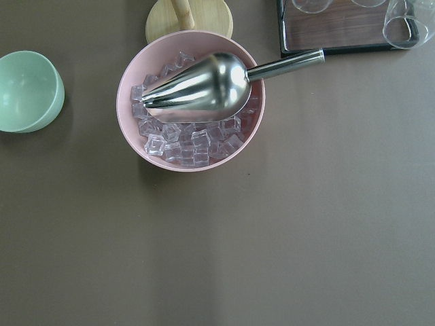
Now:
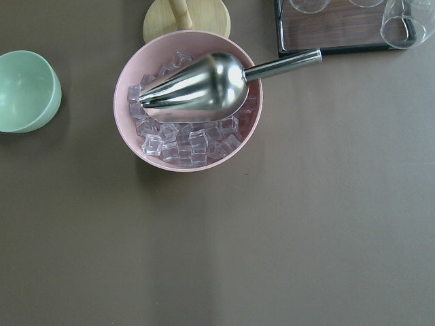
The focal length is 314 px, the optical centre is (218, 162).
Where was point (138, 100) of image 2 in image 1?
[141, 100]
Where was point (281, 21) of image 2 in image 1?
[283, 21]
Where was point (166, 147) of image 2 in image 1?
[169, 147]
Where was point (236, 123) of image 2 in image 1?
[238, 124]
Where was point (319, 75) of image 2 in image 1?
[322, 75]
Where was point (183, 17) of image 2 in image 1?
[185, 17]
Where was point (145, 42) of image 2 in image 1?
[148, 42]
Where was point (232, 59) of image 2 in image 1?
[235, 59]
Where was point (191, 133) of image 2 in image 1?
[193, 133]
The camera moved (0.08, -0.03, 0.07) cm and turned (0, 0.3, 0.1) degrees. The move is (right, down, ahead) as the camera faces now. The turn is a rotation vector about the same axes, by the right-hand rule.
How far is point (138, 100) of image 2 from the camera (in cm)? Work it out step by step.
In image 1: (141, 100)
Lens distortion: small
Corrected for the turn = (141, 100) rotated by (0, -0.3, -0.1) degrees = (139, 100)
Disparity in x = 139 - 138 = 1 px, too small to triangulate
Estimated depth ≈ 44.0 cm
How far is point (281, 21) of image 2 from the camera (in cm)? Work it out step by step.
In image 1: (283, 21)
Lens distortion: small
Corrected for the turn = (283, 21) rotated by (0, -0.3, -0.1) degrees = (281, 21)
Disparity in x = 281 - 281 = 0 px, too small to triangulate
Estimated depth ≈ 51.2 cm
